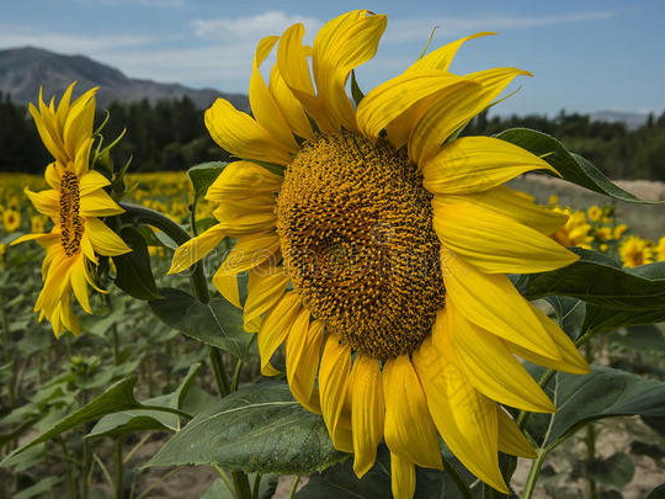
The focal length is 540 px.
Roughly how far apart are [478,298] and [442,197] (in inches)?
4.2

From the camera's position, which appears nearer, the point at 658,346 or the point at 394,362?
the point at 394,362

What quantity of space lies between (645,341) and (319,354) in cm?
188

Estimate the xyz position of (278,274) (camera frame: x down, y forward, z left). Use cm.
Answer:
(3, 71, 7)

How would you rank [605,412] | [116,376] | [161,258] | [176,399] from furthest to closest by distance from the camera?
[161,258] → [116,376] → [176,399] → [605,412]

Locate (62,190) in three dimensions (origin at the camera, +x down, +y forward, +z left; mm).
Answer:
(-98, 894, 449)

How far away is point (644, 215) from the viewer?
7.28 meters

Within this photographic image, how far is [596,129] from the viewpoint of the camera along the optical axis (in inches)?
837

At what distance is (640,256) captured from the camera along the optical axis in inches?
120

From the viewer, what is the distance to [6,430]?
2690 millimetres

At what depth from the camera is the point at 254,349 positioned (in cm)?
145

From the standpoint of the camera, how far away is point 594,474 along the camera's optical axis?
1785mm

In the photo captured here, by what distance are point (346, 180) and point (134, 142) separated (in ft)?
1.99

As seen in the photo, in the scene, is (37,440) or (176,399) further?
(176,399)

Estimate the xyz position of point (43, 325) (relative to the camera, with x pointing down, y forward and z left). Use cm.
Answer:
(39, 275, 148)

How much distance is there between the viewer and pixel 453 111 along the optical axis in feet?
1.69

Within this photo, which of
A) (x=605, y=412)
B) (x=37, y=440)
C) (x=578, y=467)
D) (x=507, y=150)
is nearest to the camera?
(x=507, y=150)

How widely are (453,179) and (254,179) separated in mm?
274

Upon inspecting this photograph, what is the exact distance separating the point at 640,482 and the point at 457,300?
8.52ft

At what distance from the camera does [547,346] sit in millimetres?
470

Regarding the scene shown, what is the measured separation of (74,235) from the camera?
85 cm

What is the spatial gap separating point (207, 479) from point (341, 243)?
7.58 feet

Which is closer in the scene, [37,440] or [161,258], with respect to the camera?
[37,440]
